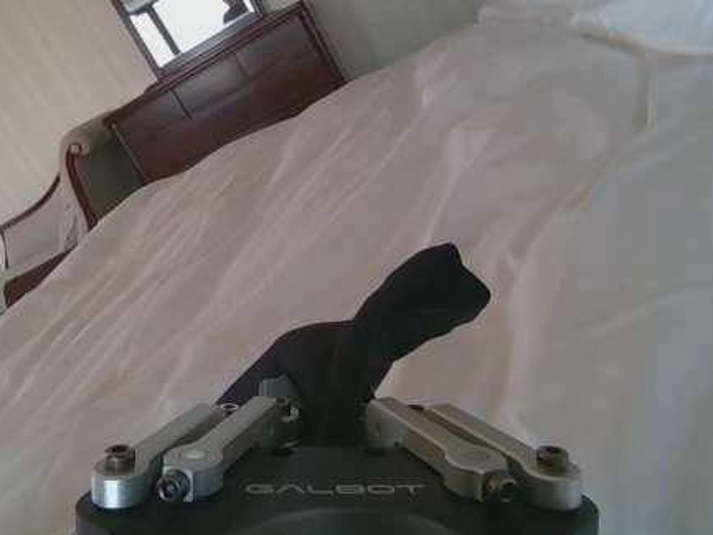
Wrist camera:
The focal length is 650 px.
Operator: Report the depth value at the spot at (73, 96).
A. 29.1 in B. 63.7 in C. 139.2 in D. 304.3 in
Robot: C.
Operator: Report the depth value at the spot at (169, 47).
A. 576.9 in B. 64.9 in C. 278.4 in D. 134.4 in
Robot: D.
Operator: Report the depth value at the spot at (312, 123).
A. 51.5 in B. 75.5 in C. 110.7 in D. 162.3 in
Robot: A.
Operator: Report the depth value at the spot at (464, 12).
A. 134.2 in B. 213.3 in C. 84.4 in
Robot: A.
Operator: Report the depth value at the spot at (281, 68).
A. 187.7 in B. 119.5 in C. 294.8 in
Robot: B.
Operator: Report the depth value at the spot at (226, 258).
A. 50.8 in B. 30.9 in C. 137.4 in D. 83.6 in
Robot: B.
